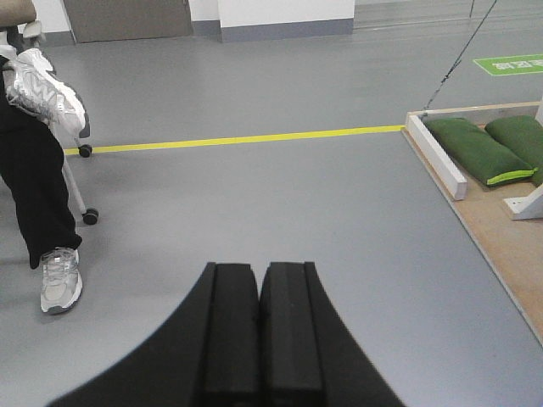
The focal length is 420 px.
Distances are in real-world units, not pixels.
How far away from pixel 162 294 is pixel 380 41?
2.424 m

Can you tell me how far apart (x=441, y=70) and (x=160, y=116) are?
163.2 cm

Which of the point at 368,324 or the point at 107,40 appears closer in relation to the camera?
the point at 368,324

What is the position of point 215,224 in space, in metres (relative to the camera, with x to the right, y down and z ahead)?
(-0.167, 0.131, 1.508)

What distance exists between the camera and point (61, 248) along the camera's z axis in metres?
1.275

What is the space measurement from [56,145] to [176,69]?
5.700 ft

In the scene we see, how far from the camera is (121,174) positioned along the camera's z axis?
5.957 ft

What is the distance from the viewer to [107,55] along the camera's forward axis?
3.120 metres

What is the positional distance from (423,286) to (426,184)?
0.513m

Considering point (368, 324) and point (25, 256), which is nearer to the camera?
point (368, 324)

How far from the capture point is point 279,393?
88mm

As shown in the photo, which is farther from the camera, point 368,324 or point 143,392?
point 368,324

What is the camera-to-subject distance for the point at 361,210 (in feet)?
4.970

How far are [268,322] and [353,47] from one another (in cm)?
303.9

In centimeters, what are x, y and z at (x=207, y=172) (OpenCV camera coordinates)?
(-23.0, -6.4, 178.3)

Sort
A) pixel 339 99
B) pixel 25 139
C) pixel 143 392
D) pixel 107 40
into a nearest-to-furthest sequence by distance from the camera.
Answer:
pixel 143 392, pixel 25 139, pixel 339 99, pixel 107 40

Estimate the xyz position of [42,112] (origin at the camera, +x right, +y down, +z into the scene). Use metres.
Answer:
(-0.554, -0.191, 1.077)

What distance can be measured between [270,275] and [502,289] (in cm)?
129.0

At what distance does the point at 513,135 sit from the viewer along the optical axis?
168.9 centimetres

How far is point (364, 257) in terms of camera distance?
52.37 inches

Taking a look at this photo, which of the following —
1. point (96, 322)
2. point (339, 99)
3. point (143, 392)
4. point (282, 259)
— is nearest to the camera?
point (143, 392)

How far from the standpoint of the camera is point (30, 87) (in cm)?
105.7

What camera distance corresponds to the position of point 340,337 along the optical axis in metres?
0.104
